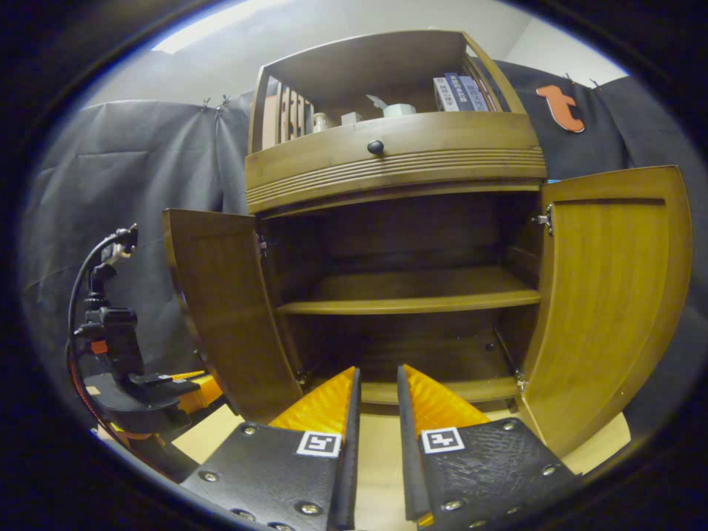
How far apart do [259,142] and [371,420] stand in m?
0.82

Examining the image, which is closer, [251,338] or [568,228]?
[568,228]

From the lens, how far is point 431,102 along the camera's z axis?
64.6cm

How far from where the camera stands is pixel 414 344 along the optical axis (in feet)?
2.48

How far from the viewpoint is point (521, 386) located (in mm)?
365

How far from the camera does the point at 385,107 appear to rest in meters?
0.56

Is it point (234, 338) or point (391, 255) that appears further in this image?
point (391, 255)

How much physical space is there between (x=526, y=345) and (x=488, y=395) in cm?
16.1

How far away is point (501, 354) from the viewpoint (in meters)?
0.57

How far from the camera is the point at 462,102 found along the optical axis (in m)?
0.51

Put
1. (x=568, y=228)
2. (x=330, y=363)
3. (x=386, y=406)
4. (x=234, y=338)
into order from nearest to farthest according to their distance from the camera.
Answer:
(x=568, y=228) → (x=234, y=338) → (x=386, y=406) → (x=330, y=363)

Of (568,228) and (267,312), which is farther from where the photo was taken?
(267,312)

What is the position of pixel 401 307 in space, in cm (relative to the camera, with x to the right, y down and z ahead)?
(8.7, 8.9, 42.6)

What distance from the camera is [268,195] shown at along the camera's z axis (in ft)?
1.43

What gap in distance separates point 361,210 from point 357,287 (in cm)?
29.9

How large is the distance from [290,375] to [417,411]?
511mm

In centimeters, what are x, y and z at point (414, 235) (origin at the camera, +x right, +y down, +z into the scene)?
(18.4, -10.4, 70.3)

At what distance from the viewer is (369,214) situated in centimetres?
73.1

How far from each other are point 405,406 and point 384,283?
51.1 centimetres

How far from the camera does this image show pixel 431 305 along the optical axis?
0.41 m

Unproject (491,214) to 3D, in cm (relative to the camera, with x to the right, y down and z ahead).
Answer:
(41.0, -17.9, 61.8)

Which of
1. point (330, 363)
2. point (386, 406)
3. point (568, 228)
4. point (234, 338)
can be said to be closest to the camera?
point (568, 228)

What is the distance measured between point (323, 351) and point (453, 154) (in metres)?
0.68
